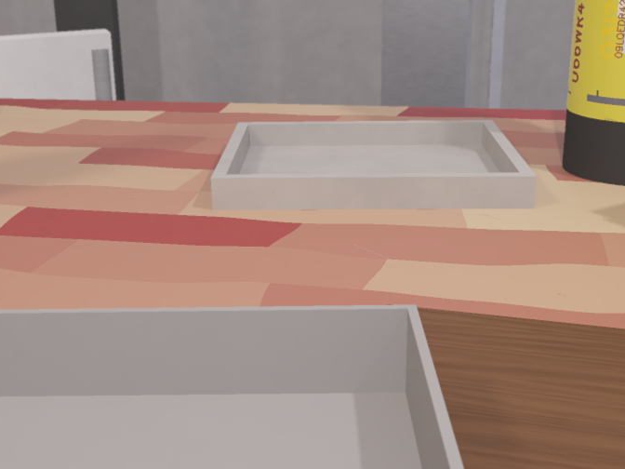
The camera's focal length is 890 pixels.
the spot at pixel (400, 360) range from camera:
31 centimetres
point-to-point distance the tray at (371, 156)–the spot at pixel (535, 165):
11 centimetres
true distance the spot at pixel (95, 370) to the spot at pixel (286, 140):
38 centimetres
the tray at (371, 156) depth (from camera):
63 centimetres
Euclidean distance the spot at pixel (400, 360) to the spot at pixel (497, 65):
259 centimetres
the spot at pixel (237, 365) depth from viewpoint:
31 centimetres
